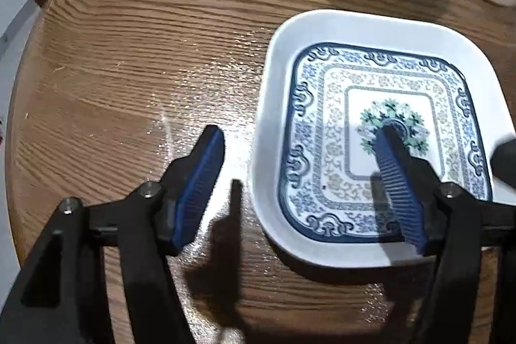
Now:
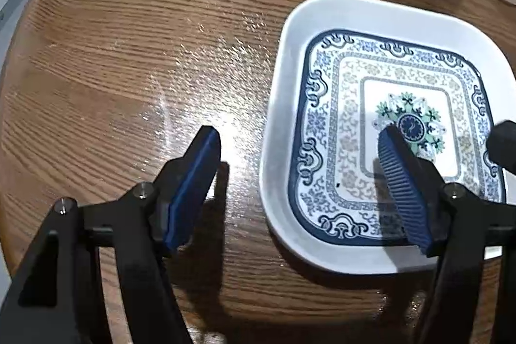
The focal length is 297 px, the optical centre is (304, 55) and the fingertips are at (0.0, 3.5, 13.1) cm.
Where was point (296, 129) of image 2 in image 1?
[284, 138]
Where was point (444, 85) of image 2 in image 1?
[428, 89]
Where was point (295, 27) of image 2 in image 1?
[282, 44]
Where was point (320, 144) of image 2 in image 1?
[307, 150]
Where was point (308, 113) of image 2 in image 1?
[295, 122]
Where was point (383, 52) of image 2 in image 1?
[367, 62]
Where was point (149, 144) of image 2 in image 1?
[152, 156]
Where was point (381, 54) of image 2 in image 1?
[365, 64]
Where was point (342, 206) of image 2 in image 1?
[329, 206]
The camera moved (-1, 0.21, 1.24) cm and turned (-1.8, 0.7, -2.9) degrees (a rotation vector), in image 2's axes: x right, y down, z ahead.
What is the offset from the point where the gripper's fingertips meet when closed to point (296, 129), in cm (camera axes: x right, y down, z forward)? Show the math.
Match in image 1: (284, 138)
Lens distortion: small
With the camera's turn undone = (284, 138) rotated by (1.8, -0.7, 2.9) degrees = (277, 127)
Parallax in x = 277 - 296 = -19 px
Pixels from centre = 277 - 304 = -27 px
Depth = (focal length · move right - pixels from centre · move ahead) / parallax = (297 · (-1) - (-27) · 1.24) / (-19) = (-297 - (-33.48)) / (-19) = -263.52 / (-19) = 13.9 cm
Right of the camera = (x - centre x) · depth / focal length = (296 - 304) · 13.9 / 297 = -0.4 cm
Down from the camera = (y - centre y) · depth / focal length = (129 - 55) · 13.9 / 297 = 3.5 cm
Offset = (right, down, depth) - fingertips = (-0.4, 3.5, 13.9) - (0.0, 3.5, 13.1) = (-0.4, 0.0, 0.8) cm
Is that point where the fingertips would close? maybe
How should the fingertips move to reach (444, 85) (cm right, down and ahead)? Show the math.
Match in image 1: (428, 89)
Lens distortion: too large to triangulate
Depth ≈ 16.9 cm
Right of the camera ≈ 8.7 cm
Down from the camera ≈ 1.8 cm
Offset = (right, down, depth) - fingertips = (8.7, 1.8, 16.9) - (0.0, 3.5, 13.1) = (8.7, -1.7, 3.8) cm
Is that point where the fingertips would close? no
